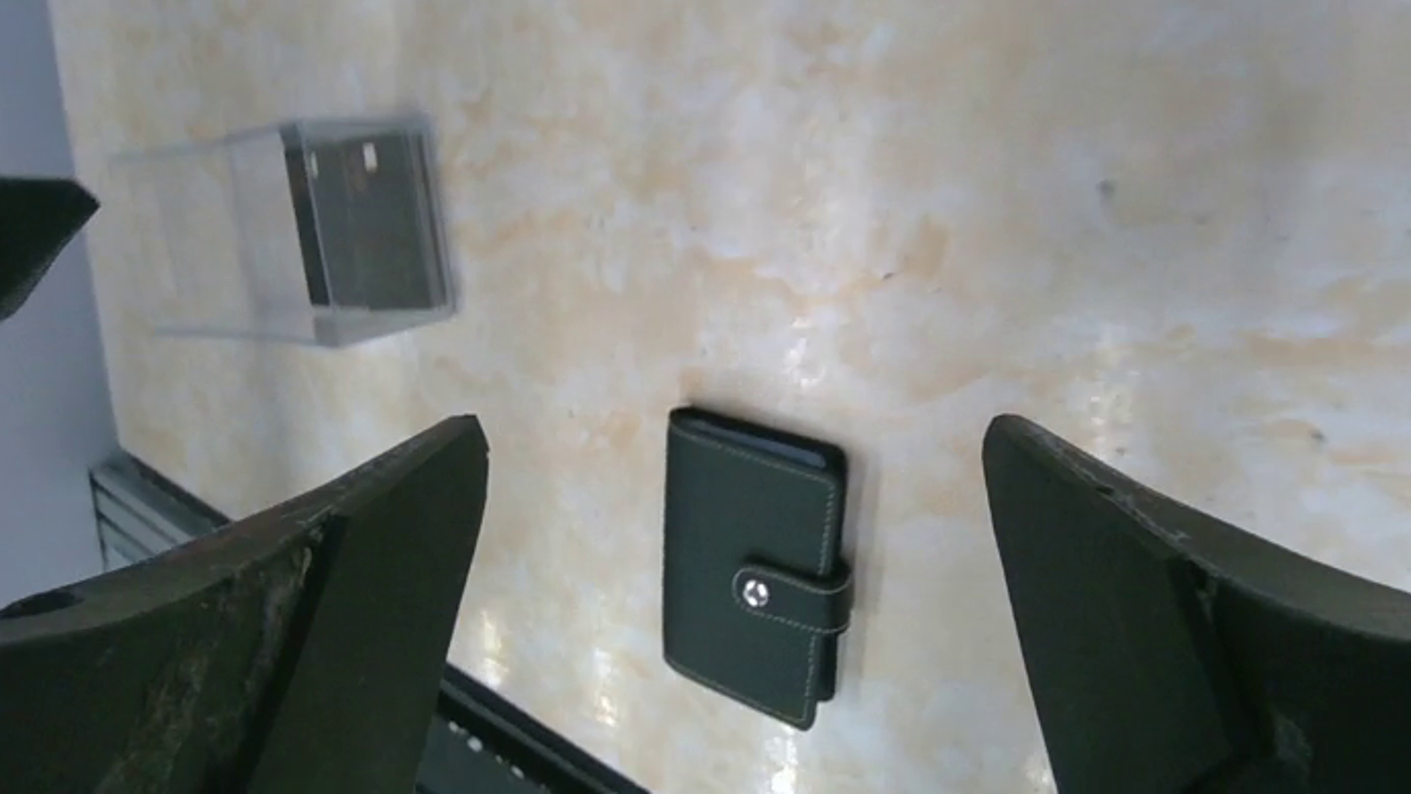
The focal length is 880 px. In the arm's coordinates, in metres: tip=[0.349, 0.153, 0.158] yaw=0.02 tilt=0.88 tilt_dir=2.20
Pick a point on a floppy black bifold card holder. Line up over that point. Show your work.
Floppy black bifold card holder: at (754, 571)
Spot straight below the gripper: (1011, 310)
Gap right in the image: about -0.082 m
Gap up in the image: about -0.101 m
Image right, in the arm's axes = (cos(yaw), sin(yaw)) = (cos(0.02), sin(0.02)) = (1.000, 0.020)
Image up, in the arm's axes = (-sin(yaw), cos(yaw)) = (-0.020, 1.000)
Move = gap right * image right + gap up * image up = -0.082 * (1.000, 0.020) + (-0.101) * (-0.020, 1.000) = (-0.080, -0.103) m
Goal = tip + move = (0.349, 0.153) + (-0.080, -0.103) = (0.269, 0.050) m
Length of the move = sqrt((-0.080)^2 + (-0.103)^2) = 0.130 m
Lined up before the move (within 0.02 m)? 0.130 >= 0.02, so no
